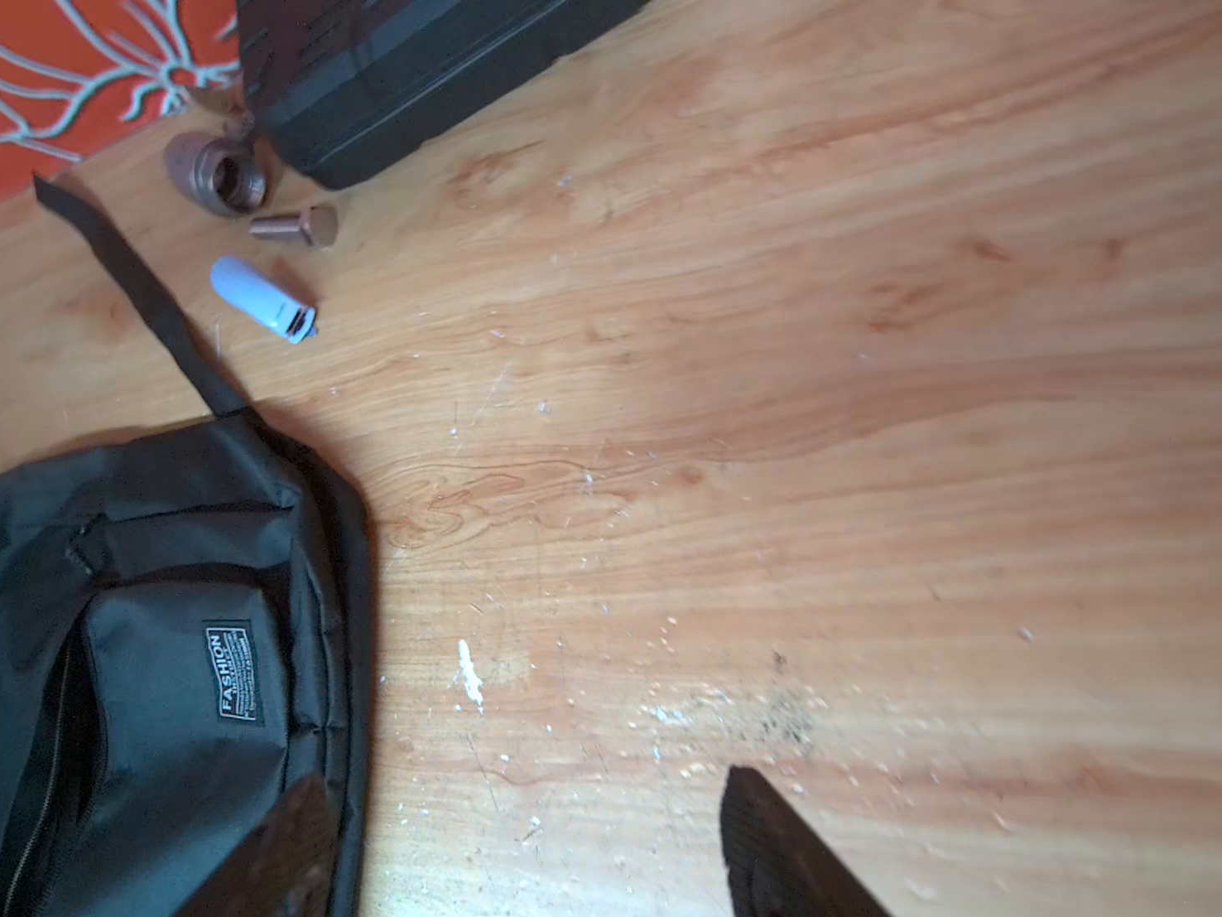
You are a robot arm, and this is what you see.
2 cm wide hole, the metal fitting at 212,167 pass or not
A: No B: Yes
A
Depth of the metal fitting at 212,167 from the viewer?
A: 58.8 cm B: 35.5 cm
B
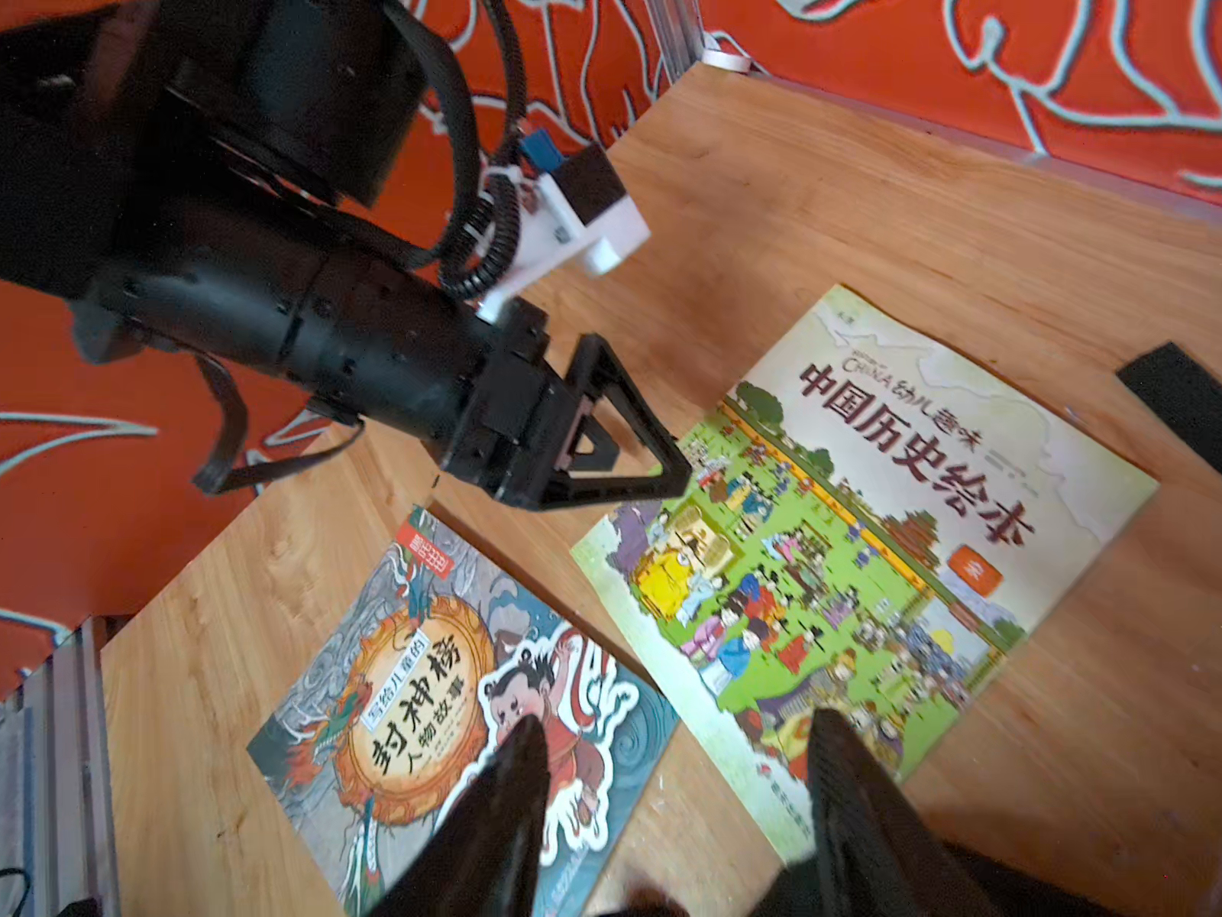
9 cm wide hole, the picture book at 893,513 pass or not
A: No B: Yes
A
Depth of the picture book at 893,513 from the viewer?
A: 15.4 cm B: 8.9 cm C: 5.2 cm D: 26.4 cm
D
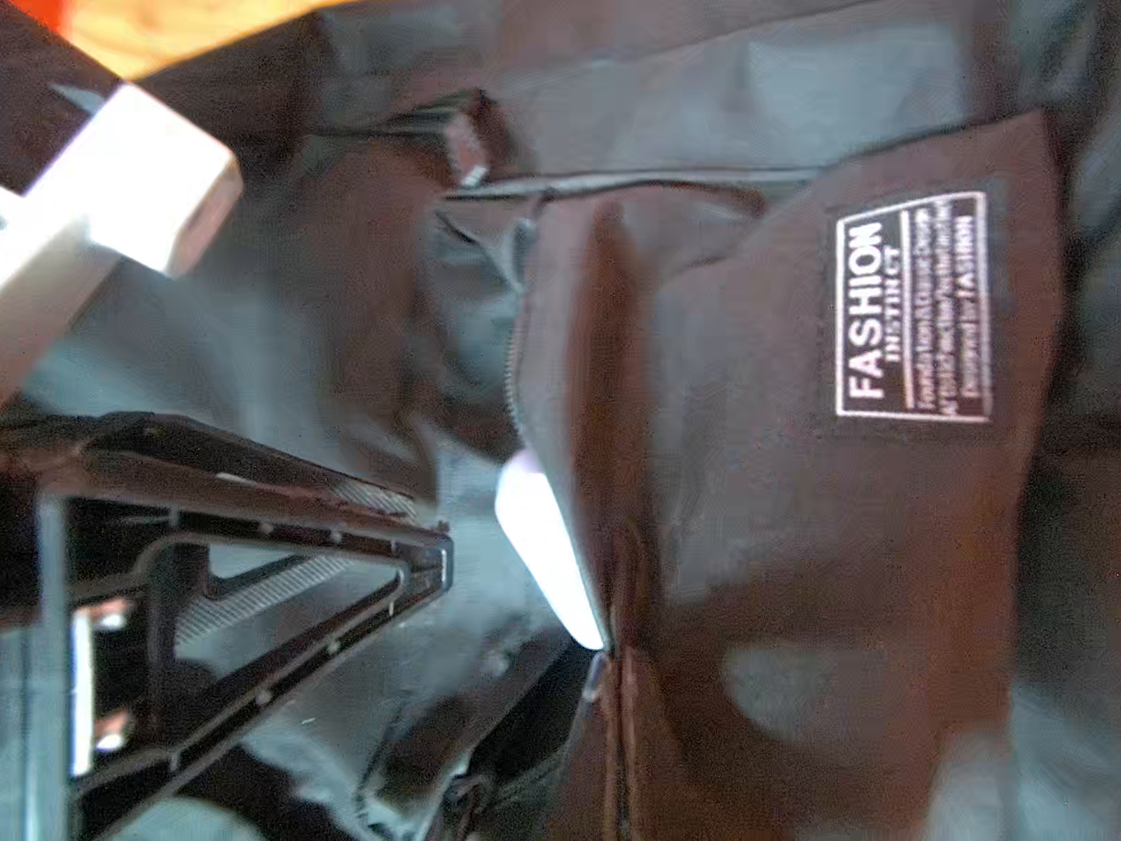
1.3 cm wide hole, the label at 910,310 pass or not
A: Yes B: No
B
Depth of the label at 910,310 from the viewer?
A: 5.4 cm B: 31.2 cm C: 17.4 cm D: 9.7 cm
D
